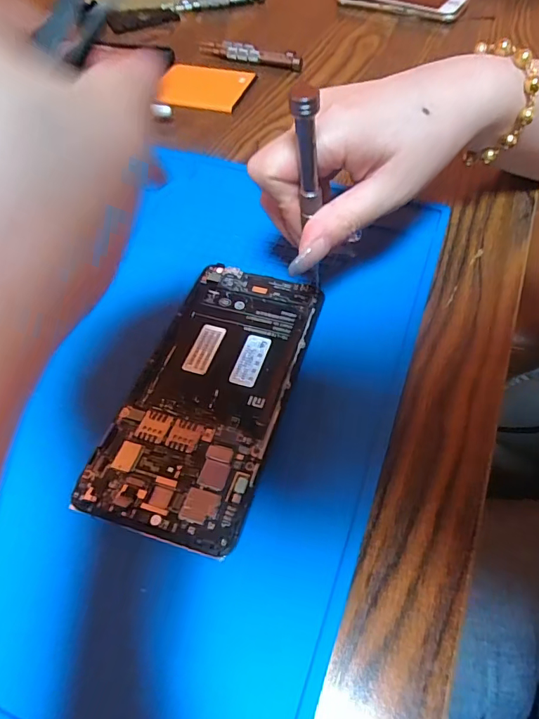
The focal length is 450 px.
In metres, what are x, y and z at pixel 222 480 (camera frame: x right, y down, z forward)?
(-0.019, 0.051, 0.193)

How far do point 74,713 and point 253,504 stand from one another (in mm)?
90

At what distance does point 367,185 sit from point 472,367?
0.103 metres

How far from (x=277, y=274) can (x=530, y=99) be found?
0.157 meters

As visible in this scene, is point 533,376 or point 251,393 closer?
point 251,393

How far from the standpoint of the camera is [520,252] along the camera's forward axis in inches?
10.65

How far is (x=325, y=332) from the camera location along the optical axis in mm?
239

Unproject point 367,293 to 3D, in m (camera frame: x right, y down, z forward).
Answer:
(0.056, -0.038, 0.257)

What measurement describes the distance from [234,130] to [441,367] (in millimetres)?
261

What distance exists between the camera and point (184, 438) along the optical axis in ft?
0.670

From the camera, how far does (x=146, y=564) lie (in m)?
0.185

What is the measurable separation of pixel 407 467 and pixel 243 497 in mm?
72

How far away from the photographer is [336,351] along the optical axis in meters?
0.232

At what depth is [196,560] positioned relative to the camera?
0.600 feet

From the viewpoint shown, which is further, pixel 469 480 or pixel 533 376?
pixel 533 376

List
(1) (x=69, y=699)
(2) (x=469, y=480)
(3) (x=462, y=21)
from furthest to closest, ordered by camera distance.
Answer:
(3) (x=462, y=21) > (2) (x=469, y=480) > (1) (x=69, y=699)

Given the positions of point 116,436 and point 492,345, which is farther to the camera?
point 492,345

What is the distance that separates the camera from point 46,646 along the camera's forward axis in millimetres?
174

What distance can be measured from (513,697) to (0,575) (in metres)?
0.311

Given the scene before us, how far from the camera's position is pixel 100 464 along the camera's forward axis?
20.1 cm

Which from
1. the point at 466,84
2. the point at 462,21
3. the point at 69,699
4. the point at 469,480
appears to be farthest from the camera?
the point at 462,21

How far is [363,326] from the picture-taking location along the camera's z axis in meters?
0.244

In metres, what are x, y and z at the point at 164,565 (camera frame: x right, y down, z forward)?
(-0.042, 0.082, 0.184)
